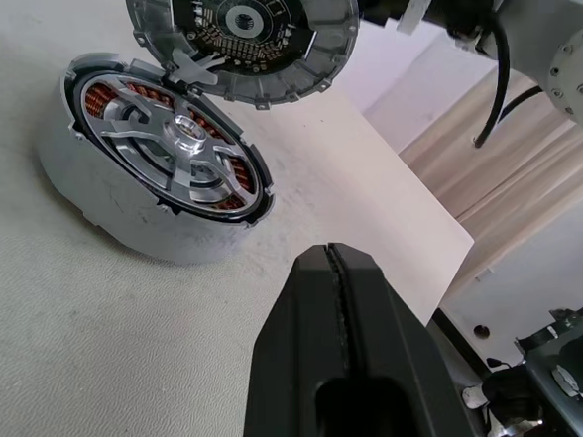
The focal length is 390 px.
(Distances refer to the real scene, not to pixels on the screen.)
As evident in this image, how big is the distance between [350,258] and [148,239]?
0.415 feet

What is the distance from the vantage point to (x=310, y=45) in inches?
6.34

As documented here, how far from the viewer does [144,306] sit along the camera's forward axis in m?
0.174

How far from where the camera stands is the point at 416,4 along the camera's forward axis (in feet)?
0.604

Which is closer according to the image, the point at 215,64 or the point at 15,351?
the point at 15,351

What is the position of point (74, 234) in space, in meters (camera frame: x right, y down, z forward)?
(-0.096, 0.007, 0.172)

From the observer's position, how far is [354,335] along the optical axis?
6.2 centimetres

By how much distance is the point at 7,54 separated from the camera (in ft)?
0.705

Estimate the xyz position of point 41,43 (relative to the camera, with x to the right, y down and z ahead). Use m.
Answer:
(-0.158, -0.111, 0.242)

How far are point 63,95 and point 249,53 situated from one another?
8.6 cm

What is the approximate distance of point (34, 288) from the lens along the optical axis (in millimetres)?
150

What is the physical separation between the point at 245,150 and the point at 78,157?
88 mm

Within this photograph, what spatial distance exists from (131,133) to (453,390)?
16.2cm

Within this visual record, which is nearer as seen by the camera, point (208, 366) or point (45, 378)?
point (45, 378)

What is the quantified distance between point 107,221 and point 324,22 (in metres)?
0.126

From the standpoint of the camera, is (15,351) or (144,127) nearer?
(15,351)

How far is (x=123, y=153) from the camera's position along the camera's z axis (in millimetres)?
168

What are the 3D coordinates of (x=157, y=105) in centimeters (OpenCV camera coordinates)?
(-6.5, -5.5, 19.0)

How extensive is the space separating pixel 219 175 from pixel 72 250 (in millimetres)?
75

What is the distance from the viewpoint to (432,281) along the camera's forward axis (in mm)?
429

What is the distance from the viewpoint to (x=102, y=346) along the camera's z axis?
154mm
